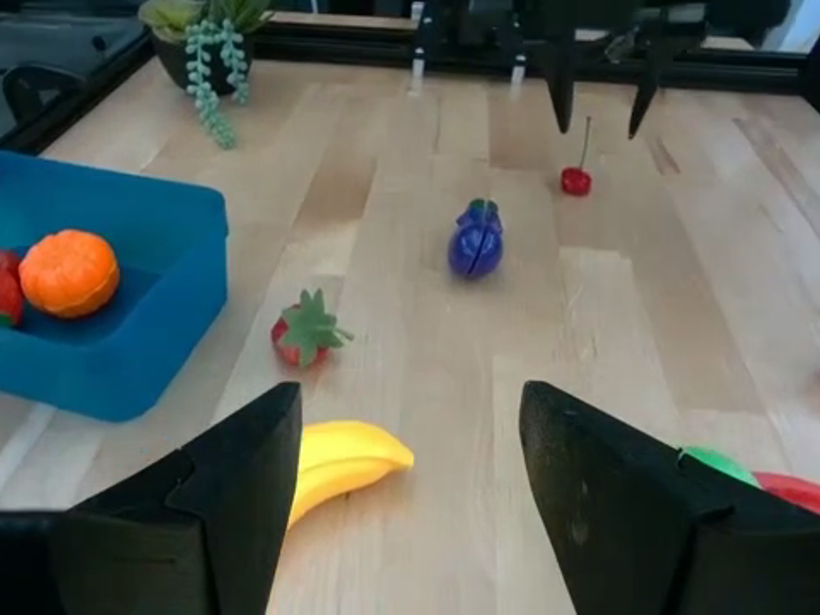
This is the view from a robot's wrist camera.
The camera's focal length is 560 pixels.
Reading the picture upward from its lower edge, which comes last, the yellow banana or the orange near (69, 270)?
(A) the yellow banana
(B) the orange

B

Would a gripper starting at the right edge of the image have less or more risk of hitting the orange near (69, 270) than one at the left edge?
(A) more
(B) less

B

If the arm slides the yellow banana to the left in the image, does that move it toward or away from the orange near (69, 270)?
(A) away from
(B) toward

B

